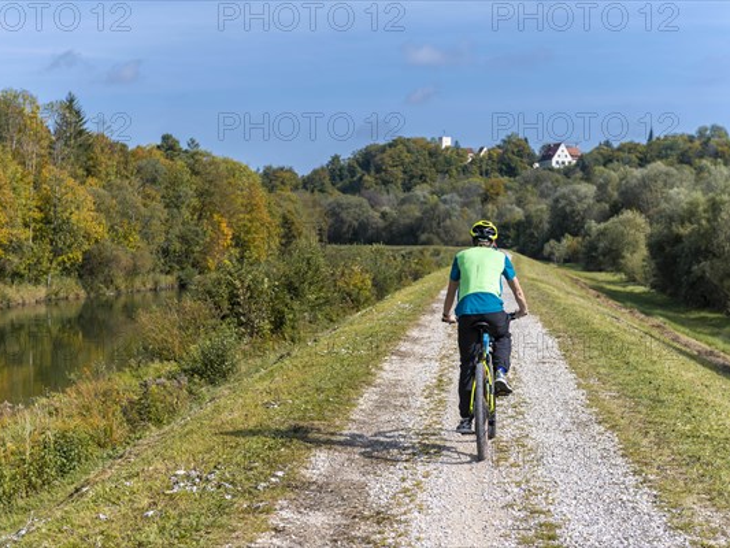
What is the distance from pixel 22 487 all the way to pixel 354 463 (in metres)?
5.14

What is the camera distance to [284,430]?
8952 mm

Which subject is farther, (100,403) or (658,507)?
(100,403)

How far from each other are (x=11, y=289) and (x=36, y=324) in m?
12.1

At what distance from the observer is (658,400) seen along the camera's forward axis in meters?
10.8

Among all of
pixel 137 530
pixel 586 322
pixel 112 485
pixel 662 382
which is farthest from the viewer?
pixel 586 322

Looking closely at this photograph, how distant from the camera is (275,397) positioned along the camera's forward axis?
11.0 metres

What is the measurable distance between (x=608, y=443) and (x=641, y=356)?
7583mm

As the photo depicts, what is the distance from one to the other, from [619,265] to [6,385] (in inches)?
2626

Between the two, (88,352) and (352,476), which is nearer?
(352,476)

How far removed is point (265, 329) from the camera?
21371 mm

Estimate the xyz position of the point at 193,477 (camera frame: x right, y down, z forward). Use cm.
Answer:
(-173, 205, 718)

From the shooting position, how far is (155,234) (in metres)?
71.3

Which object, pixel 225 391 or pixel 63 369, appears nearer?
pixel 225 391

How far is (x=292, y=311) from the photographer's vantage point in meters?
22.2

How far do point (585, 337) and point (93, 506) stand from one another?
13930 millimetres

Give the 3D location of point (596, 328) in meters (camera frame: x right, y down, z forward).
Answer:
(6.40, 1.50, 19.90)

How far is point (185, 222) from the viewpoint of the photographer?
79025 mm

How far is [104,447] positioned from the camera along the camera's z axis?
11.6 metres

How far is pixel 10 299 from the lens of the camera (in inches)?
1960

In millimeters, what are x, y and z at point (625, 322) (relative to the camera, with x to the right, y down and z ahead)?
(10396, 1945, 28788)

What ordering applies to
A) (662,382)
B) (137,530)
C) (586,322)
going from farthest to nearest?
(586,322) > (662,382) > (137,530)

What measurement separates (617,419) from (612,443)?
1226mm
